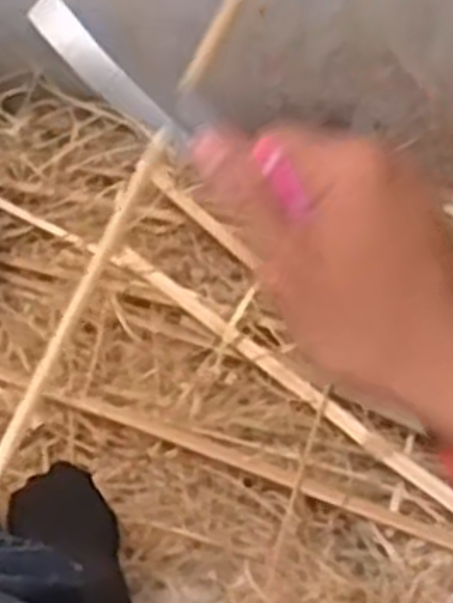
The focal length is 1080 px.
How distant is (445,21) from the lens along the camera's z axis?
109.2 centimetres

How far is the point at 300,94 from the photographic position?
1183mm

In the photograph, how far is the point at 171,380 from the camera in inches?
41.53

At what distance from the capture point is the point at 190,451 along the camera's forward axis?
0.997 meters

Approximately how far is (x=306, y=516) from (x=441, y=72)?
0.484m

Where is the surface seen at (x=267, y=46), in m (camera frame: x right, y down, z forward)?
(0.042, -0.263, 1.156)

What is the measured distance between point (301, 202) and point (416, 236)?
49 mm

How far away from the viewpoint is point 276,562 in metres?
0.930

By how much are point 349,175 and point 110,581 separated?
1.570 ft

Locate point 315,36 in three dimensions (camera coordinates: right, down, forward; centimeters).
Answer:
(9.0, -26.7, 113.4)

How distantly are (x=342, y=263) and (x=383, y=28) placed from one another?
0.788 metres

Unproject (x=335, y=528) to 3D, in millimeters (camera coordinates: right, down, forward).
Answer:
(99, 205, 960)

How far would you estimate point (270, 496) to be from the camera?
0.971m

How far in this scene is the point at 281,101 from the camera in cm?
119.5

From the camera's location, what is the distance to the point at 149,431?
1.002m

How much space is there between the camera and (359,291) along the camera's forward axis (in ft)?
1.218
